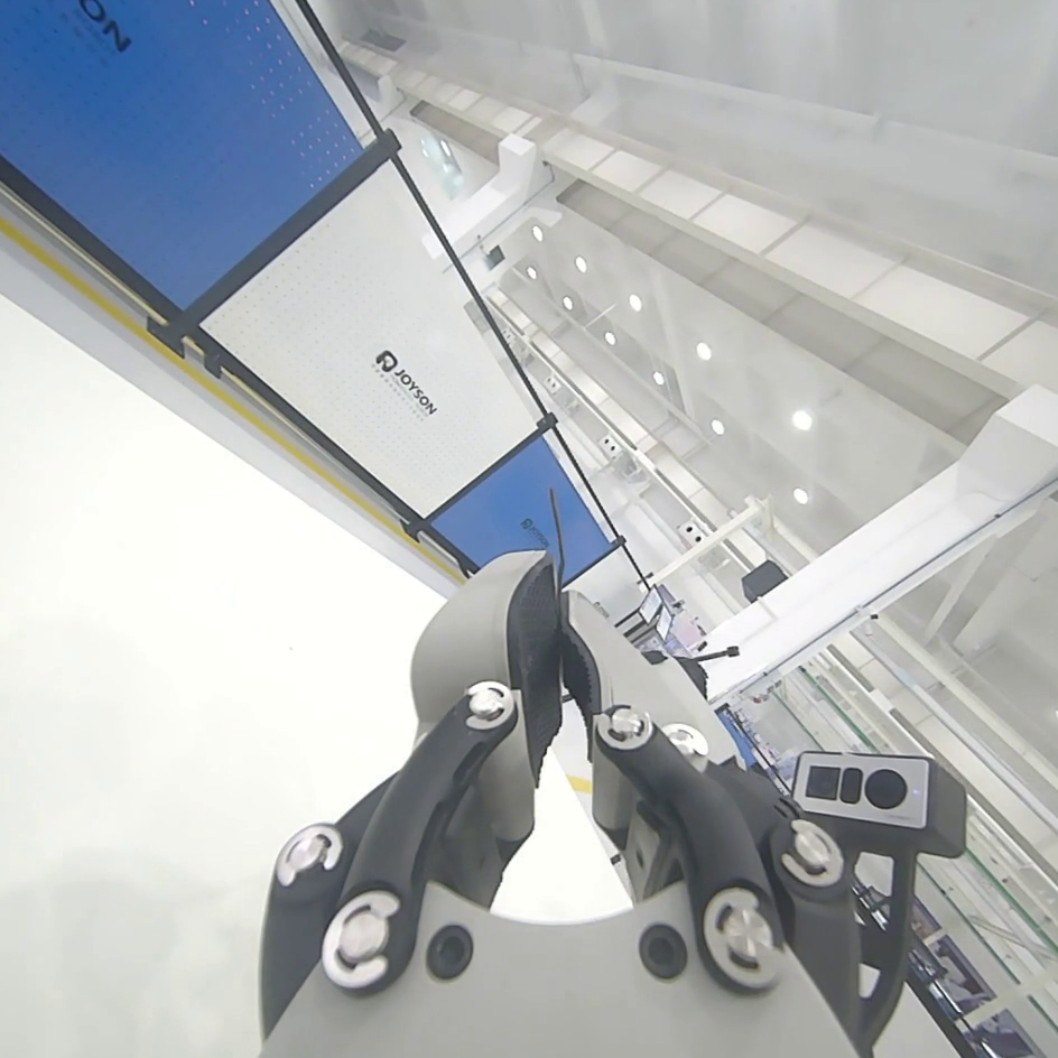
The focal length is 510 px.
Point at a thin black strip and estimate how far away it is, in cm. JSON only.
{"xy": [382, 146], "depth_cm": 155.6}
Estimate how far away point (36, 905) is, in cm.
15.2
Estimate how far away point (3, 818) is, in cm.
15.9
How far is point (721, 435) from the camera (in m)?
5.747
